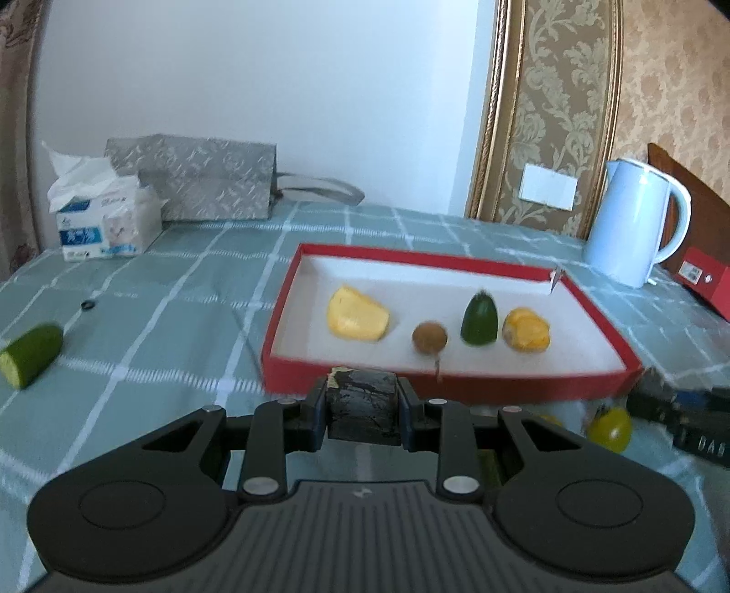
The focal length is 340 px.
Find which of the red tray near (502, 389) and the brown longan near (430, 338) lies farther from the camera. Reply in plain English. Of the red tray near (502, 389) and the brown longan near (430, 338), the more distant from the viewpoint is the brown longan.
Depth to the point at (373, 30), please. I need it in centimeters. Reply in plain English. The depth of the point at (373, 30) is 59.2 centimeters.
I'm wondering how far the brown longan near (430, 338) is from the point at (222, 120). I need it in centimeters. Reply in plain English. The estimated distance from the brown longan near (430, 338) to the point at (222, 120) is 71.6 centimeters.
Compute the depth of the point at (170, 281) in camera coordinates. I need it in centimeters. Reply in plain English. The image puts the point at (170, 281) at a depth of 31.9 centimeters.
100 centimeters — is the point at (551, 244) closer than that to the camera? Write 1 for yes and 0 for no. 1
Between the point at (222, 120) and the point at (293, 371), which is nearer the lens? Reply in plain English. Of the point at (293, 371) and the point at (222, 120), the camera is closer to the point at (293, 371).
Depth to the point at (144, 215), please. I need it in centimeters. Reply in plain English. The point at (144, 215) has a depth from the camera of 36.1 centimeters.
